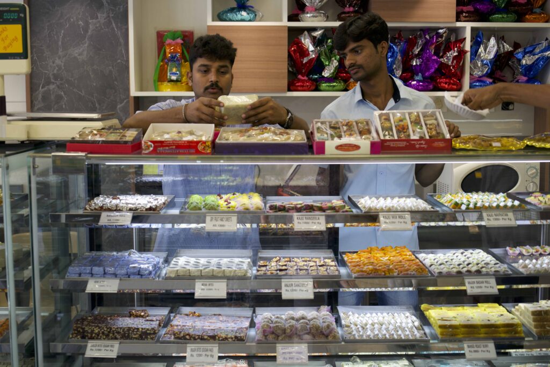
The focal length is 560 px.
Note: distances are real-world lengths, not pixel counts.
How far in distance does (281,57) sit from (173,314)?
2651 millimetres

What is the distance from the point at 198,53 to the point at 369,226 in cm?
127

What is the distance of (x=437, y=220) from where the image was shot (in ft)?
7.39

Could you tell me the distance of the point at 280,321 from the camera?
7.79ft

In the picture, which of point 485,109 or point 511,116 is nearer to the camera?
point 485,109

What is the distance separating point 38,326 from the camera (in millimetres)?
2268

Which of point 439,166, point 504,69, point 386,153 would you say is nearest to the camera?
point 386,153

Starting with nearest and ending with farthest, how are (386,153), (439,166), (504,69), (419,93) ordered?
(386,153)
(439,166)
(419,93)
(504,69)

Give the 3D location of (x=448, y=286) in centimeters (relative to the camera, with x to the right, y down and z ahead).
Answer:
(71, 42, 229)

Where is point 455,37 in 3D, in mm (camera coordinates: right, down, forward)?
(1549, -1251, 4789)

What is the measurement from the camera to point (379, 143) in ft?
7.20

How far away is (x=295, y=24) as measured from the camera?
4.55 m

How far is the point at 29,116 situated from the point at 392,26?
3.06 metres

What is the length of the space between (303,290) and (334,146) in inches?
23.4

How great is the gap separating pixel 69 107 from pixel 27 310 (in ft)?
9.80

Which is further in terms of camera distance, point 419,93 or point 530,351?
point 419,93

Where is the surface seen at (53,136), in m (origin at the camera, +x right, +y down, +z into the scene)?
(-0.98, -0.21, 2.46)

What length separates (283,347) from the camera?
2.29 m

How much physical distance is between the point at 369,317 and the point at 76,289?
1270 millimetres

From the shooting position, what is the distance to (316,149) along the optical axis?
2195 mm

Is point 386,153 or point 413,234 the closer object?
point 386,153

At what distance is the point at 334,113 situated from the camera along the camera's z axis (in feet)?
10.2

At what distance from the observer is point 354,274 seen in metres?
2.30
